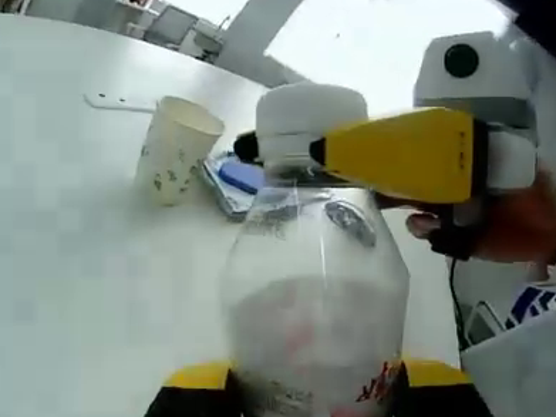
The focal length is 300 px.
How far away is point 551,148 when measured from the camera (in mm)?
1631

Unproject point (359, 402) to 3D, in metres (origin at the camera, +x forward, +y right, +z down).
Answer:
(0.071, 0.022, 0.056)

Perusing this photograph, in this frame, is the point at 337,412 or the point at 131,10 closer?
the point at 337,412

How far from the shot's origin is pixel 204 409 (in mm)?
73

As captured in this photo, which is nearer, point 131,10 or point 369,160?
point 369,160

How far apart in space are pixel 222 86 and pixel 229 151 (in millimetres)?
561

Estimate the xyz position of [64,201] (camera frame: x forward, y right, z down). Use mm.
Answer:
(186, -163, -8)

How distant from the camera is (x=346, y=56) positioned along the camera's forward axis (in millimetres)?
2422

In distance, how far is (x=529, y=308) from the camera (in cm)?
153.7

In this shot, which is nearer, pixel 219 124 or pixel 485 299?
pixel 219 124

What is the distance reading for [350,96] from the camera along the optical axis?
0.077 metres

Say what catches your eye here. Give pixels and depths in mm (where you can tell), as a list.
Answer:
- paper cup [179, 150]: 225 mm
- clear water bottle [316, 346]
- blue-and-white packet [233, 180]: 351 mm

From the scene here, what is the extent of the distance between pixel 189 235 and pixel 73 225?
3.97 inches

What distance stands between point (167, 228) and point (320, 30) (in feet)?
9.431

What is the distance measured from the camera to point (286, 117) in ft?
0.263

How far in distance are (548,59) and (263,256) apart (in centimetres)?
304.4

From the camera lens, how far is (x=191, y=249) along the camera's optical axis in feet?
0.765

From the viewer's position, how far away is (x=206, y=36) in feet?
8.635
